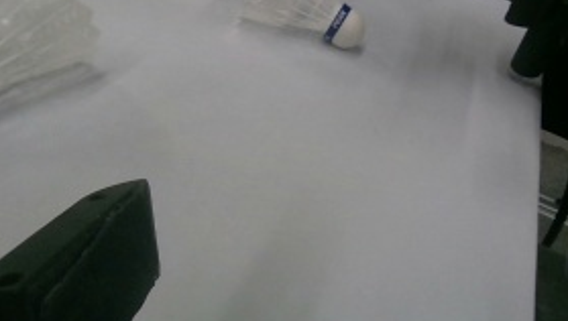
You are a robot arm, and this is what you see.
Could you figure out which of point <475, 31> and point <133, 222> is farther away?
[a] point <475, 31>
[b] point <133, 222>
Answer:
a
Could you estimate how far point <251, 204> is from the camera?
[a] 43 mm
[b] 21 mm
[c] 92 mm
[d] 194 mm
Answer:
d
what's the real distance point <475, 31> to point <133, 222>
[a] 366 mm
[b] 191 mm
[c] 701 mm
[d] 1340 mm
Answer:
a
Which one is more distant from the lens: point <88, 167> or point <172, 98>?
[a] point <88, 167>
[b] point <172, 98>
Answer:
b
